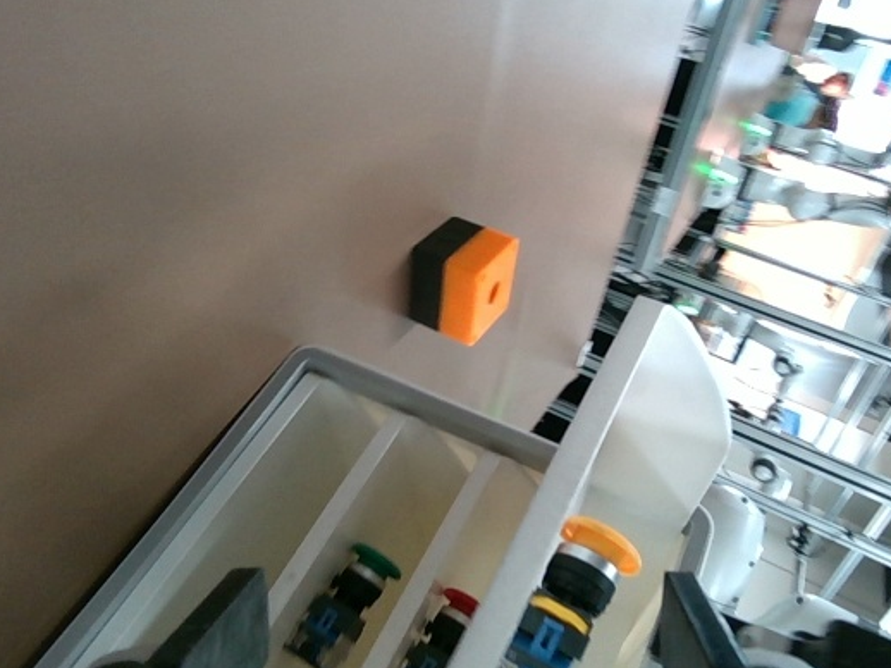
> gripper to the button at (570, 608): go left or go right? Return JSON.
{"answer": "right"}
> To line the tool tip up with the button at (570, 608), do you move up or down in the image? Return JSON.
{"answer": "down"}
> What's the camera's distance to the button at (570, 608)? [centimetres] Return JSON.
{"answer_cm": 26}
